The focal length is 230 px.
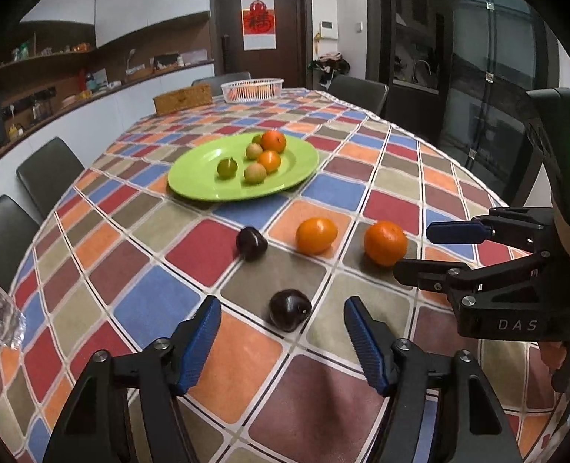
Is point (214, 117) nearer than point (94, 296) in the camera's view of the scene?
No

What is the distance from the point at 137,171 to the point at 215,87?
1003 mm

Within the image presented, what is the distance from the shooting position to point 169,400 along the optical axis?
4.7cm

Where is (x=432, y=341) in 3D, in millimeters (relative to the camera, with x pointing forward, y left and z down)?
(132, -113, 83)

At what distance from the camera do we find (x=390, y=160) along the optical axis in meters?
0.358

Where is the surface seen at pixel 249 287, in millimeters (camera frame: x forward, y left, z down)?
(178, 28, 45)

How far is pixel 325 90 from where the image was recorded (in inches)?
75.49

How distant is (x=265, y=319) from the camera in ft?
0.515

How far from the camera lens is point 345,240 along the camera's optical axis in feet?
0.705

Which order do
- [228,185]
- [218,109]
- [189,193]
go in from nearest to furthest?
[189,193], [228,185], [218,109]

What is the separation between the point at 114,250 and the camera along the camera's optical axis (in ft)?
0.692

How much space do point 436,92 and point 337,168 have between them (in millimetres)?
2680

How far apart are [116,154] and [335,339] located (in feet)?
2.224

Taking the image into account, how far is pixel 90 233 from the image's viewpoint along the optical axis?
0.236 m

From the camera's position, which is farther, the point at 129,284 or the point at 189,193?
the point at 189,193

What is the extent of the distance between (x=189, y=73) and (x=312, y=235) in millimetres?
2011

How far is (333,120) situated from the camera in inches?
21.27

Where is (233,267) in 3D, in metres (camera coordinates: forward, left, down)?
(0.193, 0.044, 0.031)

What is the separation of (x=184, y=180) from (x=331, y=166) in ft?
0.700

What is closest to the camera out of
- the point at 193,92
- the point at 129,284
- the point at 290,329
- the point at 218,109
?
the point at 290,329

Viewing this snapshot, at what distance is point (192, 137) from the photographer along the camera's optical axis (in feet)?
1.569

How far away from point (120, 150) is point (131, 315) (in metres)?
0.586

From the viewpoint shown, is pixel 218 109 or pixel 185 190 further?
pixel 218 109
